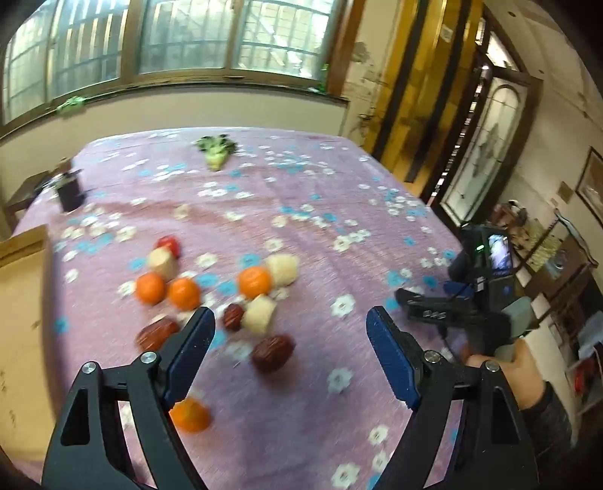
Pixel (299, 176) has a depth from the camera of 476 mm.
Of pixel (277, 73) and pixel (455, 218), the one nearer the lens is pixel (277, 73).
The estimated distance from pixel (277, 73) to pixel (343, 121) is 542 mm.
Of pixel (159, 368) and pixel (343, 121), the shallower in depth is pixel (159, 368).
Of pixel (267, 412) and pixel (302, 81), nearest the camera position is pixel (267, 412).
